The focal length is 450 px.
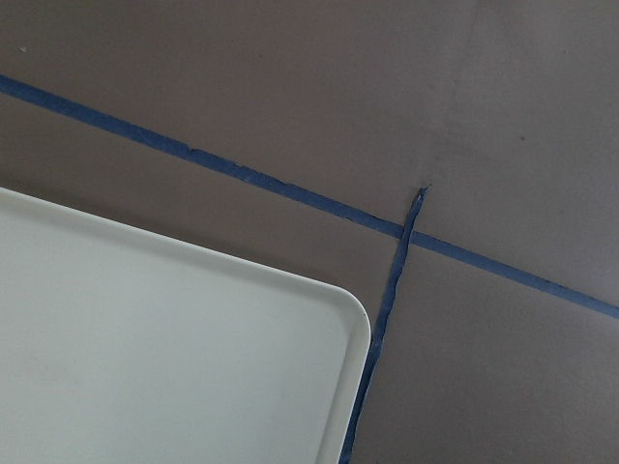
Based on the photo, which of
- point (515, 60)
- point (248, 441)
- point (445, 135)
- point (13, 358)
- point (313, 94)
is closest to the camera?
point (13, 358)

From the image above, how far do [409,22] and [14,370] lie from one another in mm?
355

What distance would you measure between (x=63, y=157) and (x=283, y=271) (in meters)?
0.152

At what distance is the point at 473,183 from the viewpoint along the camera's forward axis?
35.6cm

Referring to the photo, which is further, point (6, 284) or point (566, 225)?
point (566, 225)

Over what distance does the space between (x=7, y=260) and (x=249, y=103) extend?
6.88 inches

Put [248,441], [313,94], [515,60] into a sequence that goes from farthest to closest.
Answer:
[515,60] → [313,94] → [248,441]

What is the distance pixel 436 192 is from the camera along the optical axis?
346 mm

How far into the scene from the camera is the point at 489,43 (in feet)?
1.200

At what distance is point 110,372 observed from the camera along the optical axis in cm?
27.1

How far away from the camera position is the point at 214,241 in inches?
11.60

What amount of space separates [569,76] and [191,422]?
408mm

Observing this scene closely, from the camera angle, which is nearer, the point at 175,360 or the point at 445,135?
the point at 175,360

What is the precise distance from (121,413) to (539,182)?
1.171ft

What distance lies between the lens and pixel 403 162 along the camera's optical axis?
33.9cm

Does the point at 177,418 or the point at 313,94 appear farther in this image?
the point at 313,94

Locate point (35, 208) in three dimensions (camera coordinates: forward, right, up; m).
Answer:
(0.260, -0.159, 0.015)

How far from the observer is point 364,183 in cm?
32.8

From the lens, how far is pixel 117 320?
0.897 feet

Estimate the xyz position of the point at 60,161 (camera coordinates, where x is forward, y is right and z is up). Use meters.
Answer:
(0.269, -0.150, 0.044)

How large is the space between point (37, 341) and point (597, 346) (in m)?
0.429

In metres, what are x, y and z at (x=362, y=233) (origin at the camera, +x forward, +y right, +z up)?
(0.327, 0.038, 0.001)

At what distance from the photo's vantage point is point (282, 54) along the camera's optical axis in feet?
1.029
